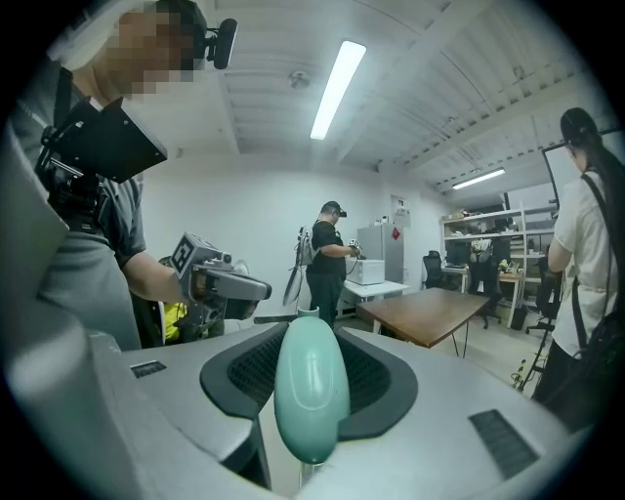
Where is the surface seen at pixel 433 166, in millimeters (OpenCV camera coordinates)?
(2907, -1865, 2654)

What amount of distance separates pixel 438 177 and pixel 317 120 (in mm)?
3785

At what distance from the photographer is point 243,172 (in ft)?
7.681

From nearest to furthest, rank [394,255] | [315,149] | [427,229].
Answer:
[394,255], [315,149], [427,229]

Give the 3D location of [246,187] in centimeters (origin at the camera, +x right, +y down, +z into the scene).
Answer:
(-109.7, -100.4, 234.1)

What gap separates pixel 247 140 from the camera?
2.267m

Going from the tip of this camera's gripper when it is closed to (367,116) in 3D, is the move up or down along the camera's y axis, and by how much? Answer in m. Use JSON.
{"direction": "up", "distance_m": 1.802}

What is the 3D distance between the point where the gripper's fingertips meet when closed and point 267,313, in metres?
2.593

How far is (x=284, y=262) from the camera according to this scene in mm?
2423

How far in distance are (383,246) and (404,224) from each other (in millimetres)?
1189

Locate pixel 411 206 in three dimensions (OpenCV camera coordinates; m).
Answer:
(2.279, -0.870, 2.893)

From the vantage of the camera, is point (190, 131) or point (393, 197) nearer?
point (190, 131)

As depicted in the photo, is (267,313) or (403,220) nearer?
(267,313)

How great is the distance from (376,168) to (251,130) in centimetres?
268.0

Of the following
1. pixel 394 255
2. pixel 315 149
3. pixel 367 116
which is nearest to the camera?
pixel 367 116

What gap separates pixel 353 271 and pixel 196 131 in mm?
3408

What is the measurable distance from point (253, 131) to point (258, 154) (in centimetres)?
43.9

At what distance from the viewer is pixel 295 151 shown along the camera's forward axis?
101.23 inches

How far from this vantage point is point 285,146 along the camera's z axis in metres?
2.539

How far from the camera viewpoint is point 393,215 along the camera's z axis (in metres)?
2.714

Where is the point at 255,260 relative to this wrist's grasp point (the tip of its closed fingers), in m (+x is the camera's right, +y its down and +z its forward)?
(-0.886, 0.192, 2.210)

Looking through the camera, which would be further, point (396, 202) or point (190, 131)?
point (396, 202)

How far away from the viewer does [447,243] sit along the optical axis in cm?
323.1

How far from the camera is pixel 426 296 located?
1.136 m

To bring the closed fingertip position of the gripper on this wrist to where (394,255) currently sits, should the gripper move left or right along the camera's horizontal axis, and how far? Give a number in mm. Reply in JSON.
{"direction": "right", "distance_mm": 1349}

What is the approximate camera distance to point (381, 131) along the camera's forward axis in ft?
6.516

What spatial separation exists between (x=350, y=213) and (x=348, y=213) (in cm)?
4.3
